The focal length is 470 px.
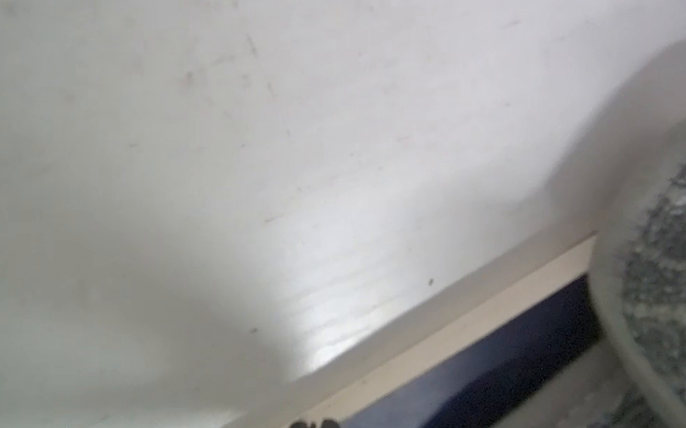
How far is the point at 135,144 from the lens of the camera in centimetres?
6.7

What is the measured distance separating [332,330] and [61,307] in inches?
1.79

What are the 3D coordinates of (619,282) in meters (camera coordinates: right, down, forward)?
(0.059, 0.013, 0.106)

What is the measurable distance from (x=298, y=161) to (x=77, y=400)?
5.2 centimetres

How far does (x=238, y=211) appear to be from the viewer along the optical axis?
0.076m

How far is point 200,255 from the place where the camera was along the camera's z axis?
0.077m

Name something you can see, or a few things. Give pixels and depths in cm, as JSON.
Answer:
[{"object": "book", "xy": [454, 402], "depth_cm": 10.9}]

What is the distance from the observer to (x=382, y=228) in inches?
3.39

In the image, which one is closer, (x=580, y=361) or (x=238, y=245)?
(x=238, y=245)

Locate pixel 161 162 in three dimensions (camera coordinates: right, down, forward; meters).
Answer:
(-0.027, -0.007, 0.070)

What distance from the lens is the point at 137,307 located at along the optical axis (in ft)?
0.248

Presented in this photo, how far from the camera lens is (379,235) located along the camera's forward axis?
86 millimetres

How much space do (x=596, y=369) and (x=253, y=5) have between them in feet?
0.344

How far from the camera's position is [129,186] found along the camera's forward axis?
0.069m

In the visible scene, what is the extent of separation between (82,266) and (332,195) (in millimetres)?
40

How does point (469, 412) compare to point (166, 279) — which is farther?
point (469, 412)

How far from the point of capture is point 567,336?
11.1 centimetres
